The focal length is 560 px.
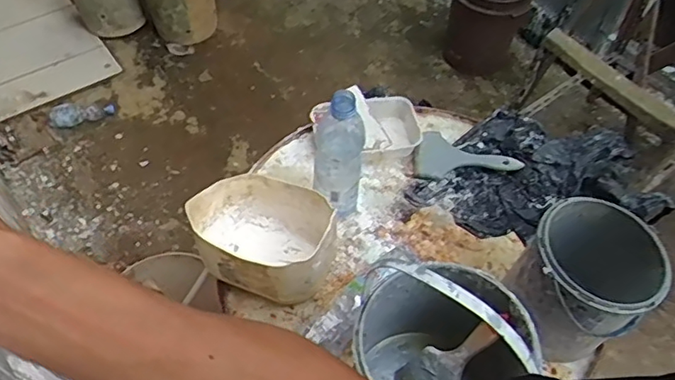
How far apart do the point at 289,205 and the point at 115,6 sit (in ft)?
6.829

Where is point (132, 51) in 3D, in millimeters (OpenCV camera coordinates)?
(-938, -633, 2566)

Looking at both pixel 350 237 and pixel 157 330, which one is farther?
pixel 350 237

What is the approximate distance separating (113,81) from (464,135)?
1.926 meters

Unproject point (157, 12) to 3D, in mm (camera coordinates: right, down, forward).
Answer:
(-815, -803, 2539)

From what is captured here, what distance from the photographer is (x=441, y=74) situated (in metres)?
2.650

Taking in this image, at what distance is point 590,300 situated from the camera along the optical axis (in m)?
0.633

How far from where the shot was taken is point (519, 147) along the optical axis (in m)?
0.977

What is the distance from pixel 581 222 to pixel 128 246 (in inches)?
63.11

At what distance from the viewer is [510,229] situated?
88.6 cm

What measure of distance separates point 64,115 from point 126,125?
0.236m

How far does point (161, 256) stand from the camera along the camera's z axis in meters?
1.485

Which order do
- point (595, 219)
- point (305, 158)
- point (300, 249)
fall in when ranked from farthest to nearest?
1. point (305, 158)
2. point (300, 249)
3. point (595, 219)

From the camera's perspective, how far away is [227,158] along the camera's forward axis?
223.9cm

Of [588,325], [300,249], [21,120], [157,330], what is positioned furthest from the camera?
[21,120]

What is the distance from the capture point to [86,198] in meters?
2.062

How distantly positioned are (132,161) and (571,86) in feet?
5.771

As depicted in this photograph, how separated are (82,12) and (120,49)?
24.0 cm

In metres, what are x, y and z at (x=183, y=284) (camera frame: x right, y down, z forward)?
(-0.415, 0.255, 1.511)

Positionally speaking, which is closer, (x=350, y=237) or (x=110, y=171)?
(x=350, y=237)

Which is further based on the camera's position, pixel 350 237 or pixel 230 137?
pixel 230 137

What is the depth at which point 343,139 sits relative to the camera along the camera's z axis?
0.739 meters

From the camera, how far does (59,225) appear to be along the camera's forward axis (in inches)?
78.04
